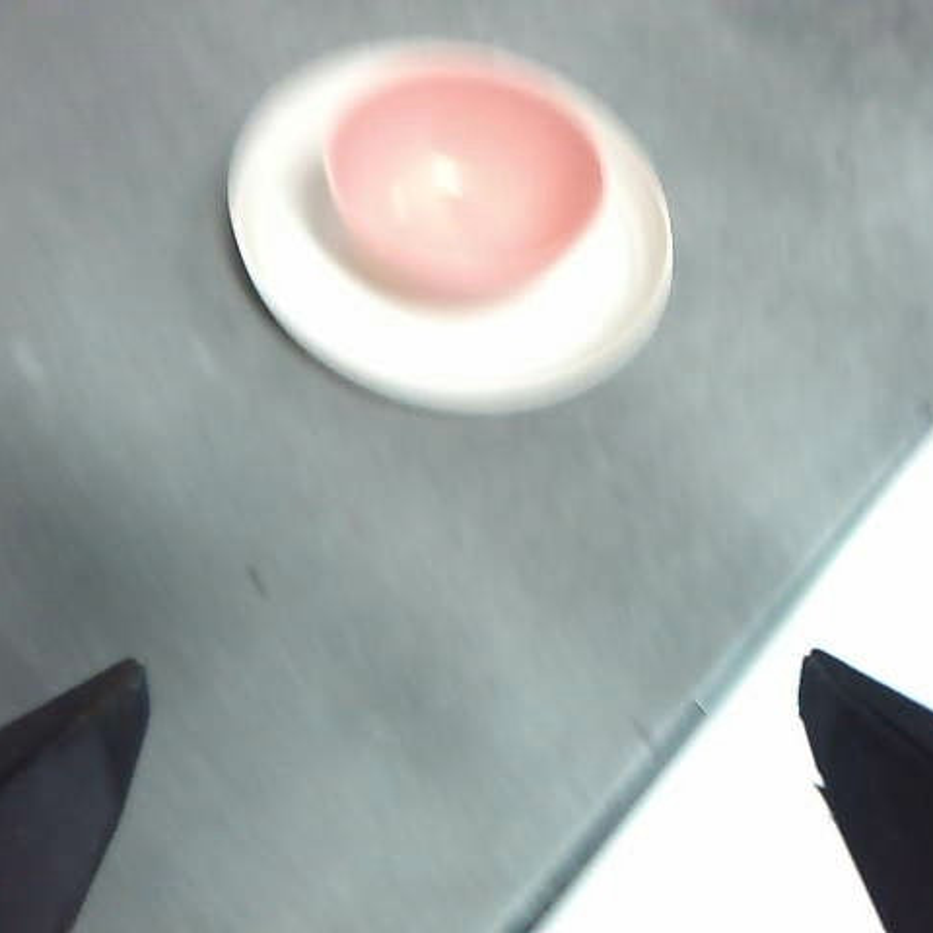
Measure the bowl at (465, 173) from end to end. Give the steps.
True size ≈ 10.7 cm
Opposite edges: (400, 74), (528, 281)
Size in pixels = √((528 − 400)² + (281 − 74)²) = 243 px
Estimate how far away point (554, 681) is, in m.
0.34
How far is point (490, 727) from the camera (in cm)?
32.8
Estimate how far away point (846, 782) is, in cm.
10.7
